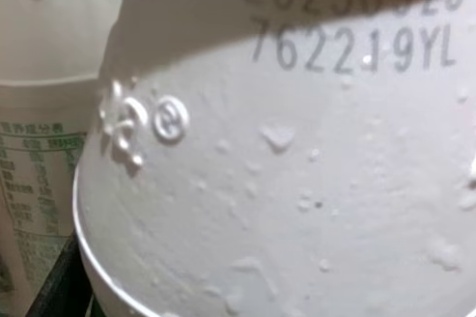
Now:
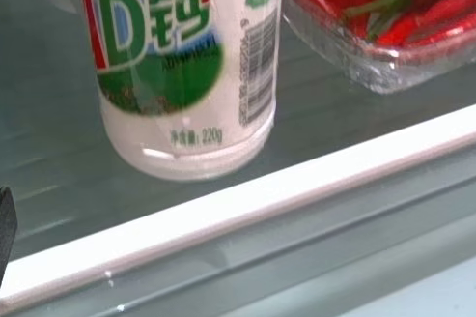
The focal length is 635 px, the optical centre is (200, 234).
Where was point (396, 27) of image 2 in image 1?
hidden
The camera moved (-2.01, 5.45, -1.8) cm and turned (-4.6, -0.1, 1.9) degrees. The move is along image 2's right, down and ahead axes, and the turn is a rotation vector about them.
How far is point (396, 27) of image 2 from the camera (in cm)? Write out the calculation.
Match in image 1: hidden, so can't triangulate
Estimated depth: about 23.2 cm
